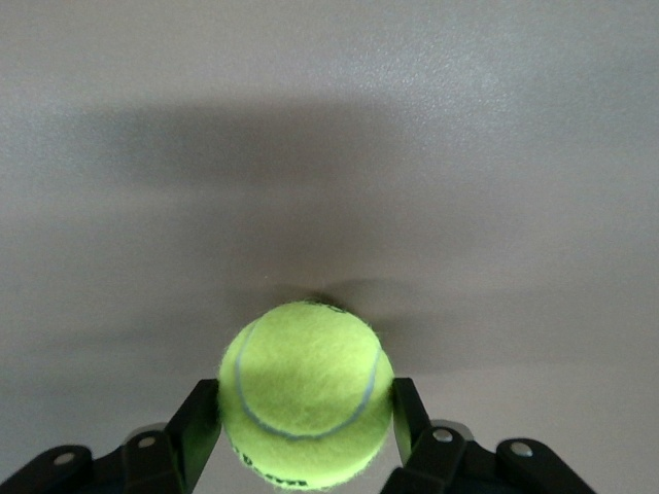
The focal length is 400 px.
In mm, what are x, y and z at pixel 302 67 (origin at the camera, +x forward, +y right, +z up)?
(151, -11, 69)

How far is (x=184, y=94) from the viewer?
0.15m

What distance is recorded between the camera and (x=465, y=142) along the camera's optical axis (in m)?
0.16

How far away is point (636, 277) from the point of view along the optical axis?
172 millimetres

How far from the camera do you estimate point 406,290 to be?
176 millimetres

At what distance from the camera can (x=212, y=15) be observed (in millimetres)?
146

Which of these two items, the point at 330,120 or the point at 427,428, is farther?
the point at 330,120

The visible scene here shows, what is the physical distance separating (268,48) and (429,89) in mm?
63

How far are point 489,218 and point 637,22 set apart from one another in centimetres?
8.6

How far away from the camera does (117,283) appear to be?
7.02 inches

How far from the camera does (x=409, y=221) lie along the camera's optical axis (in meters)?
0.17

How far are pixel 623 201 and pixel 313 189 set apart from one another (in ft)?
0.42

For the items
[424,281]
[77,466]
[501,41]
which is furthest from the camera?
[424,281]

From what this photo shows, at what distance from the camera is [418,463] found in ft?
0.32

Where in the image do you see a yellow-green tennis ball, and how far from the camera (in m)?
(307, 393), 0.128 m

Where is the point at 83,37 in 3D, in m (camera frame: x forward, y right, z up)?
(0.149, -0.094, 0.080)

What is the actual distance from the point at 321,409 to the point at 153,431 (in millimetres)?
50

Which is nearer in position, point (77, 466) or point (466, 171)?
point (77, 466)
